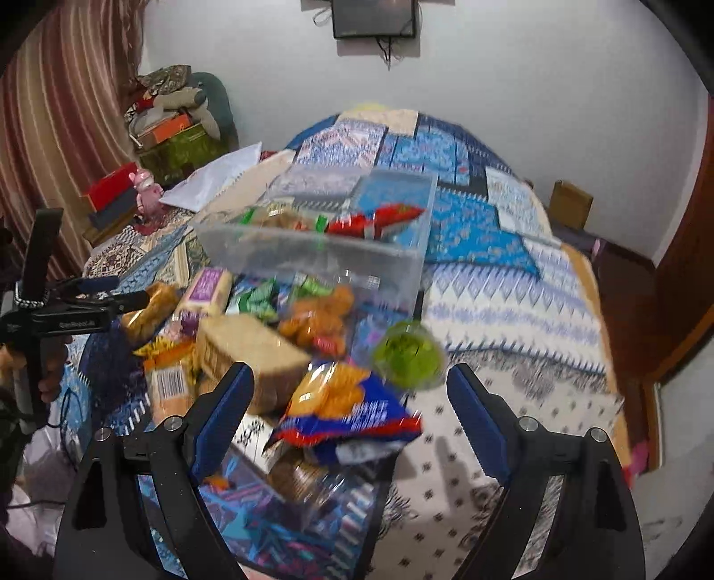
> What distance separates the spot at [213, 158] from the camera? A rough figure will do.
56 in.
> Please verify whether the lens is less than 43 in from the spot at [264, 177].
Yes.
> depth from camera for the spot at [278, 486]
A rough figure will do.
5 in.
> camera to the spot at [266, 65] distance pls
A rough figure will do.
43 in.
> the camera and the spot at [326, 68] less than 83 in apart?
Yes.
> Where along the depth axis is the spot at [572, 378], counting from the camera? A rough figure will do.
7 in.
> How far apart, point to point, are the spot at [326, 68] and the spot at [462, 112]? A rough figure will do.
29 in.
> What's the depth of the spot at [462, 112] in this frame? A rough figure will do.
42 in.
